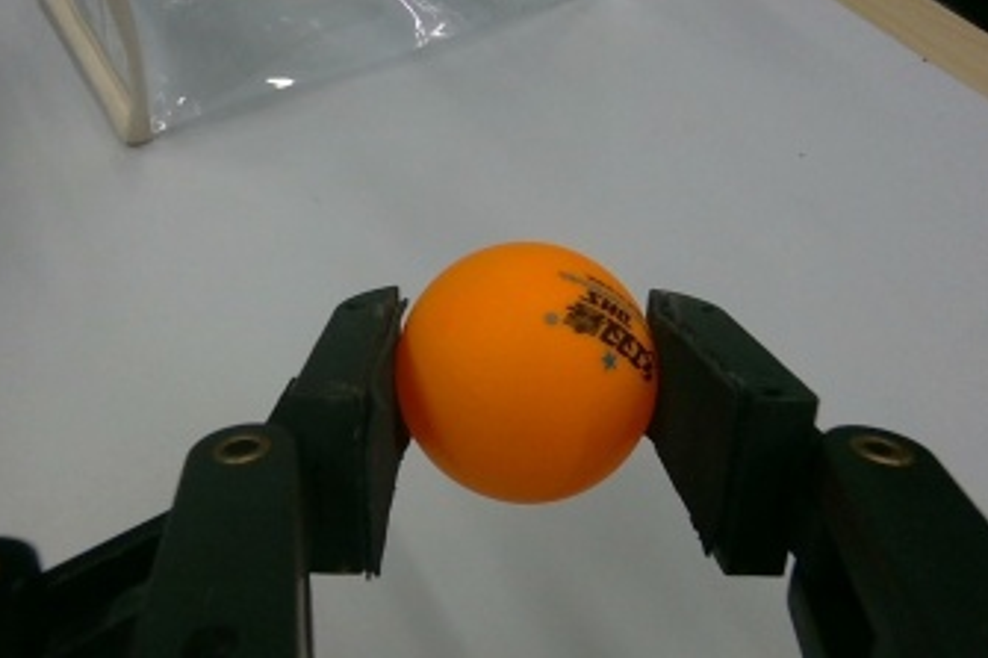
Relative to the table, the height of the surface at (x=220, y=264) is 0.000 m.
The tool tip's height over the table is 0.085 m.
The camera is 0.182 m above the table.
